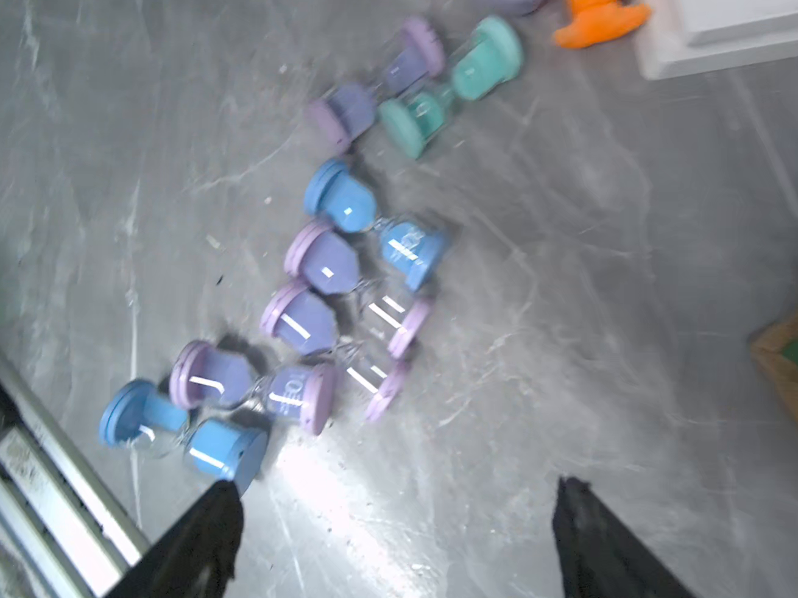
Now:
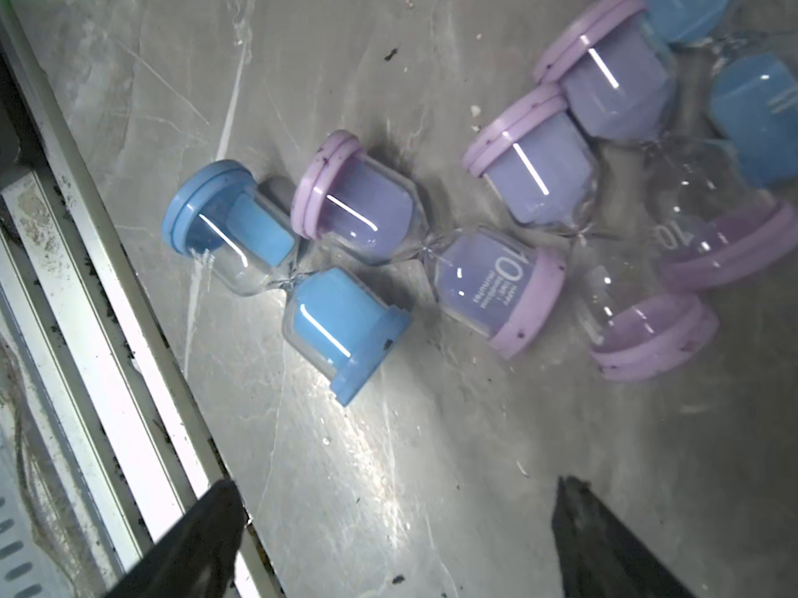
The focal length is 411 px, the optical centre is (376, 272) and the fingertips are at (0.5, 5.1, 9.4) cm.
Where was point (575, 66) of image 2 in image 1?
[300, 267]
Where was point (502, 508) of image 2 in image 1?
[362, 530]
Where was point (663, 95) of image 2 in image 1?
[355, 263]
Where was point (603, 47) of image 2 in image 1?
[311, 251]
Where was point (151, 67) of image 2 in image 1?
[79, 335]
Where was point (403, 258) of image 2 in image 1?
[248, 398]
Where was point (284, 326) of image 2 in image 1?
[186, 465]
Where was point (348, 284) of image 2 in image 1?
[217, 425]
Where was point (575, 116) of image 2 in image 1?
[314, 287]
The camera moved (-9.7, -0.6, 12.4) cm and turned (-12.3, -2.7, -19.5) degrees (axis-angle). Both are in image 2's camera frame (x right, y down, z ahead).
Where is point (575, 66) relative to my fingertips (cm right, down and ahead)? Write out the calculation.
In image 1: (300, 267)
Lens distortion: small
With the camera's turn undone = (300, 267) rotated by (12.3, 2.7, 19.5) degrees = (339, 156)
Parallax in x = 339 - 575 = -236 px
Pixels from centre = 339 - 376 = -37 px
Depth = (focal length × move right - pixels from centre × move ahead) / parallax = (411 × (-9.7) - (-37) × 12.4) / (-236) = (-3986.7 - (-458.8)) / (-236) = -3527.9 / (-236) = 14.9 cm
Right of the camera ≈ 7.3 cm
Down from the camera ≈ -7.0 cm
Offset = (right, down, depth) - fingertips = (7.3, -7.0, 14.9) - (0.5, 5.1, 9.4) = (6.8, -12.1, 5.5) cm
If I closed now, would that point be between the fingertips? no
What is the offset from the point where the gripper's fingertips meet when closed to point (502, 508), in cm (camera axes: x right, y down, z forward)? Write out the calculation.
In image 1: (362, 530)
Lens distortion: small
With the camera's turn undone = (362, 530) rotated by (12.3, 2.7, 19.5) degrees = (319, 407)
Parallax in x = 319 - 502 = -183 px
Pixels from centre = 319 - 376 = -57 px
Depth = (focal length × move right - pixels from centre × move ahead) / parallax = (411 × (-9.7) - (-57) × 12.4) / (-183) = (-3986.7 - (-706.8)) / (-183) = -3279.9 / (-183) = 17.9 cm
Right of the camera ≈ 5.5 cm
Down from the camera ≈ 9.6 cm
Offset = (right, down, depth) - fingertips = (5.5, 9.6, 17.9) - (0.5, 5.1, 9.4) = (5.0, 4.5, 8.5) cm
If I closed now, would that point be between the fingertips? no
